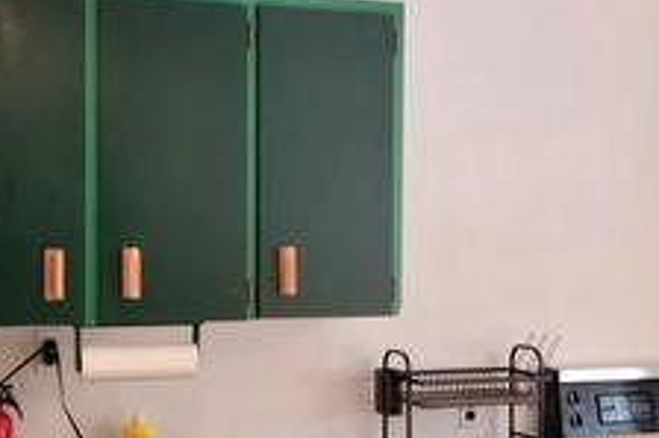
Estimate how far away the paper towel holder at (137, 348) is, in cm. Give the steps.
Opposite edges: (75, 354), (200, 351)
Actual size ≈ 30.4 cm
Apparent size = sqrt((200 - 75)^2 + (354 - 351)^2) = 125 px
Focal length ≈ 1080 px
Distance from the camera = focal length * actual size / apparent size = 1080 * 30.4 / 125 = 262.7 cm
